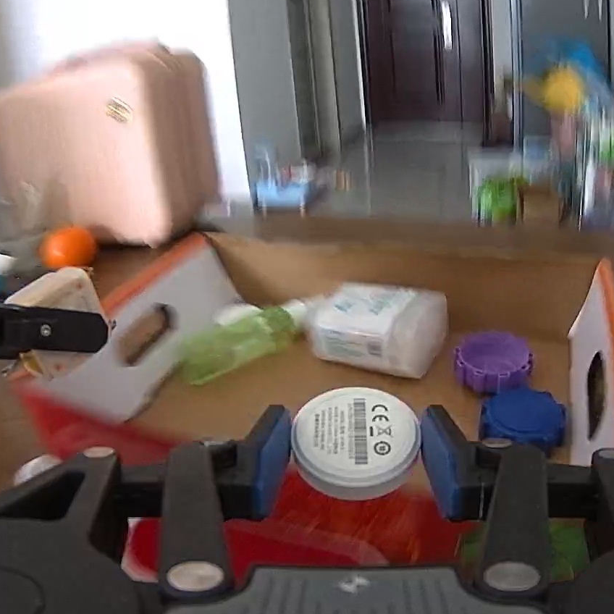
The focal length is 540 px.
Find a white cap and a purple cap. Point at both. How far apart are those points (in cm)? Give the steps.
White cap: pixel (356, 437), depth: about 12.7 cm
Purple cap: pixel (493, 362), depth: about 33.5 cm
Offset in the image plane: about 8.7 cm
Depth offset = 33.5 - 12.7 = 20.8 cm
Total distance = sqrt(offset in the image plane^2 + depth offset^2) = sqrt(8.7^2 + 20.8^2) = 22.5 cm
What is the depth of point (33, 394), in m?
0.26
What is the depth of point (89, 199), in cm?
60.1
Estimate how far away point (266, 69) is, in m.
3.02
